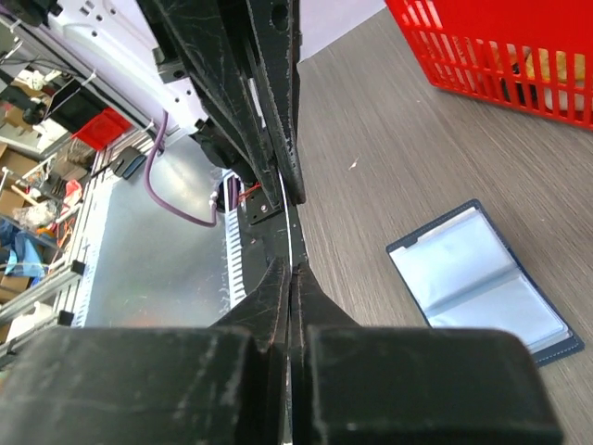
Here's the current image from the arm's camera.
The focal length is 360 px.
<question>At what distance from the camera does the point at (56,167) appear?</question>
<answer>302.9 cm.</answer>
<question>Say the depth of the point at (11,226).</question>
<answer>306.3 cm.</answer>
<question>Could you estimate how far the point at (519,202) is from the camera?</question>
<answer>36.7 cm.</answer>
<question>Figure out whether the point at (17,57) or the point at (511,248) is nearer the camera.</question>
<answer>The point at (511,248).</answer>
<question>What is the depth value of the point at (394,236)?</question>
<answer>42.2 cm.</answer>
